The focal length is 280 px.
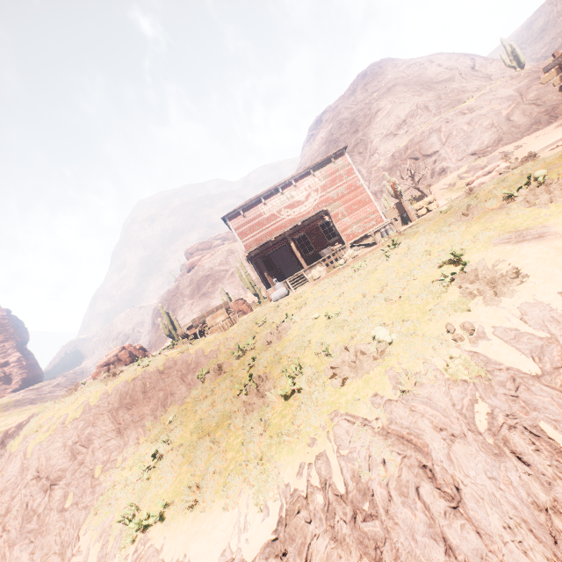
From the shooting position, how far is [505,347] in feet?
16.5

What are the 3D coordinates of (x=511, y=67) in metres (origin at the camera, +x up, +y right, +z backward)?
(22.51, 24.26, -29.58)

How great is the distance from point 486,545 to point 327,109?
7182 cm

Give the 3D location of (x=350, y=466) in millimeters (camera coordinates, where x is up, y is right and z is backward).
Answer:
(-3248, 1221, -4914)

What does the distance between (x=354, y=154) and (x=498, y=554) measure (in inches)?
2031

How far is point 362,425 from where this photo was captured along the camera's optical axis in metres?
5.32

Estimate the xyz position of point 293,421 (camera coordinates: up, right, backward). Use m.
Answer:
(-3.21, 0.29, -6.45)

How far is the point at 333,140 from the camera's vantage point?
52938mm

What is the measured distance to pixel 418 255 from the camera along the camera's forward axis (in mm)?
9750

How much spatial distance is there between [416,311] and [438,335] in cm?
138

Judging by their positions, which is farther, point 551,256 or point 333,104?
point 333,104

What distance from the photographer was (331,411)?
19.7 feet

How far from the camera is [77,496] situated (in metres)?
9.11

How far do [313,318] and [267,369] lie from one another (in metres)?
2.59

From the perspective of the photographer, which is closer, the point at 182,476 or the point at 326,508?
the point at 326,508

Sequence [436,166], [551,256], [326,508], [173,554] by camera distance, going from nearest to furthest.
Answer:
[326,508], [173,554], [551,256], [436,166]

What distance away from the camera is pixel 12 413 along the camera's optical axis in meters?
37.5

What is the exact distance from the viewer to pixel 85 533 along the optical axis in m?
8.10

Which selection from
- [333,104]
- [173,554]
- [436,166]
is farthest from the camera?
[333,104]

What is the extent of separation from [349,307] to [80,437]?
37.2 feet

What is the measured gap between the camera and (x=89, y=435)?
1092cm

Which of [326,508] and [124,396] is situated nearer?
[326,508]

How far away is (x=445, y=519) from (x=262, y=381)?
5110 millimetres
